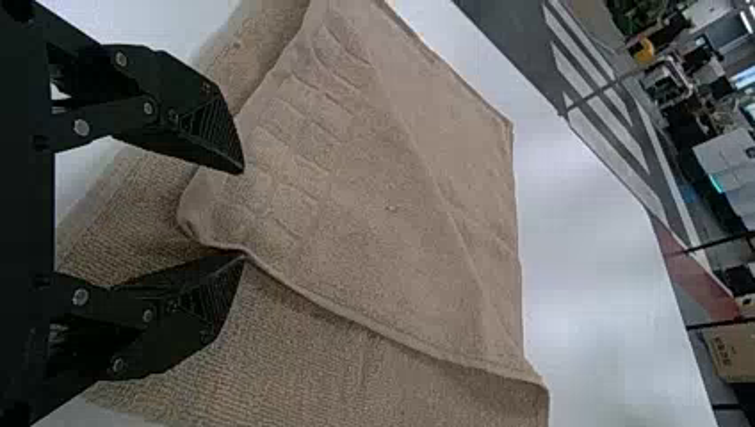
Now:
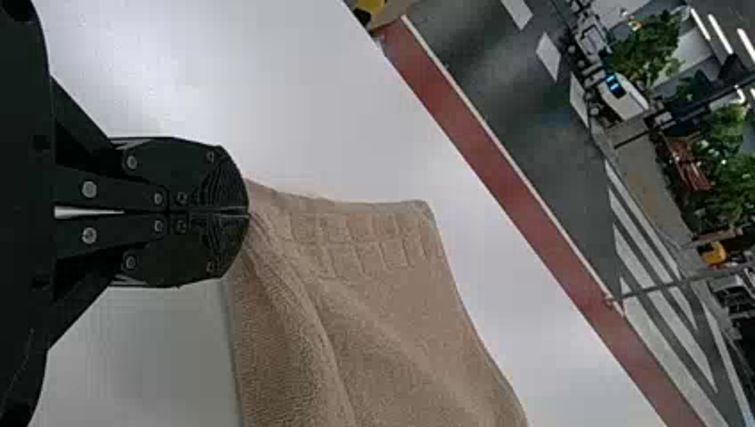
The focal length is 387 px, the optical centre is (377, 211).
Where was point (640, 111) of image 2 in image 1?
out of view
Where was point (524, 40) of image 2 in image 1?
out of view
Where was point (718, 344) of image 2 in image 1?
[650, 134]
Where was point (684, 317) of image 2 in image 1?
[621, 116]
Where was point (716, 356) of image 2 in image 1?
[649, 145]
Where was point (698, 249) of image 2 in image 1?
[630, 51]
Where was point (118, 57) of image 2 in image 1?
out of view
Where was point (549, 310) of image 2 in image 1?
[507, 89]
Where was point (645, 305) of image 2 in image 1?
[586, 113]
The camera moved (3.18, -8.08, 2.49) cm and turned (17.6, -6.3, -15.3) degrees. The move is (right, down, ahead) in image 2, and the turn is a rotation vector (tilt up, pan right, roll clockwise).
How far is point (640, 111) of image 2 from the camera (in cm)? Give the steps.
In image 1: out of view, so can't triangulate
Estimated depth ~ 578.4 cm
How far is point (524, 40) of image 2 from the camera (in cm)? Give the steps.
In image 1: out of view, so can't triangulate
Estimated depth ~ 555.7 cm
